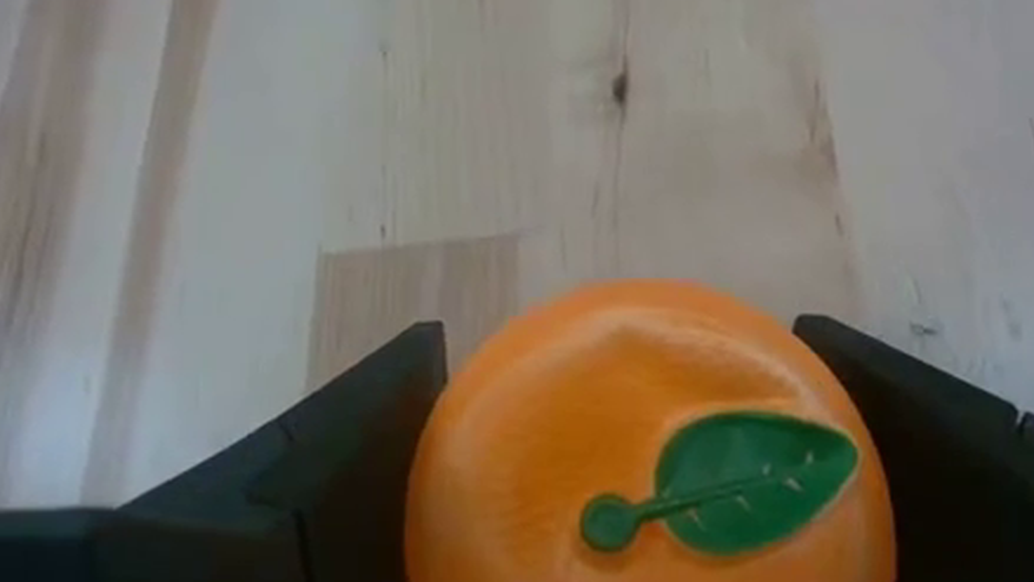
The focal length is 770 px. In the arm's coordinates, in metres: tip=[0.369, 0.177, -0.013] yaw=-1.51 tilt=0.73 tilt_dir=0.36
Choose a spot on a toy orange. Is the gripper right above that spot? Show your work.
Toy orange: pixel (653, 481)
Spot straight below the gripper: (624, 348)
Offset right in the image ≈ 0.008 m
Offset up in the image ≈ -0.019 m
Image right, in the arm's axes = (cos(yaw), sin(yaw)) = (cos(-1.51), sin(-1.51)) = (0.061, -0.998)
Image up, in the arm's axes = (-sin(yaw), cos(yaw)) = (0.998, 0.061)
Move = offset right × image right + offset up × image up = 0.008 × (0.061, -0.998) + (-0.019) × (0.998, 0.061) = (-0.018, -0.009) m
Target = tip + move = (0.369, 0.177) + (-0.018, -0.009) = (0.351, 0.168) m
Distance to move = √((-0.018)² + (-0.009)²) = 0.02012 m
Lined up (within 0.02 m)? 0.02012 ≥ 0.02, so no
